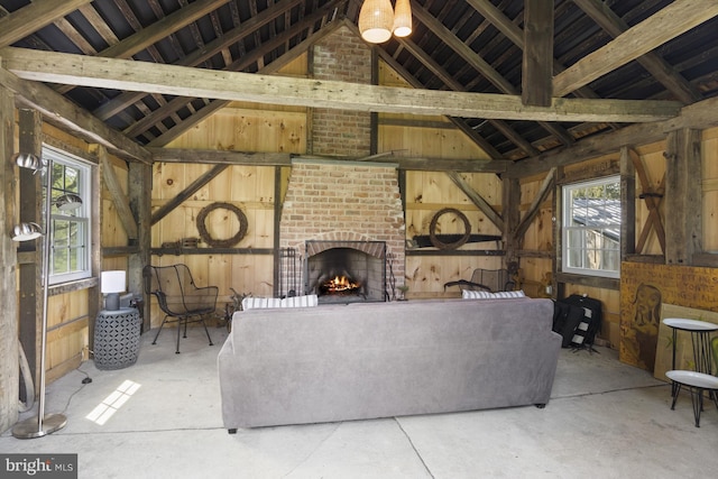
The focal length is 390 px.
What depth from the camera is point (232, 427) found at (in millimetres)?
2695

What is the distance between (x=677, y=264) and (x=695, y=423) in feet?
5.61

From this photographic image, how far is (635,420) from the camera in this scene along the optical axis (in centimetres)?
294

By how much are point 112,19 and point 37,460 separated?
334 cm

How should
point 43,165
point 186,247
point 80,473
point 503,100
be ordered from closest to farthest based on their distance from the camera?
point 80,473 < point 43,165 < point 503,100 < point 186,247

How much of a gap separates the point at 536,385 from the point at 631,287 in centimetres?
219

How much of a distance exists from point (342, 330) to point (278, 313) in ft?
1.51

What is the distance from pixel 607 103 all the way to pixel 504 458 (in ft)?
11.3

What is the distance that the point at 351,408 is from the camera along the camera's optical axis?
283 cm

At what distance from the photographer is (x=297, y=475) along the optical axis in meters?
2.24

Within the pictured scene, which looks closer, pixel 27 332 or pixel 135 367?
pixel 27 332

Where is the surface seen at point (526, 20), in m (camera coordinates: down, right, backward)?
(-2.08, 1.59, -3.66)

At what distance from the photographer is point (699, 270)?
3623 mm

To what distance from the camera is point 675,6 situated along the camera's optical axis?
2.64m

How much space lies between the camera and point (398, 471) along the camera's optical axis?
7.48 feet

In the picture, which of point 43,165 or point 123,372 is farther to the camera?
point 123,372

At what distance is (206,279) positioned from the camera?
6051 mm

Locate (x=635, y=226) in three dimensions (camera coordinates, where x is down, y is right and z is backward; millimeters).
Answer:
(-160, 3294, -4590)

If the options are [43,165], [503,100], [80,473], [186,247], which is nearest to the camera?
[80,473]

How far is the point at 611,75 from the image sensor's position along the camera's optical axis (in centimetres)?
425

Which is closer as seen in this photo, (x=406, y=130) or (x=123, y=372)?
(x=123, y=372)

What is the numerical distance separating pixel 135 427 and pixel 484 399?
2603 millimetres

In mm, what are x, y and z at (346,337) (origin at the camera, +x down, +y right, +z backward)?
(689, -91, -2721)
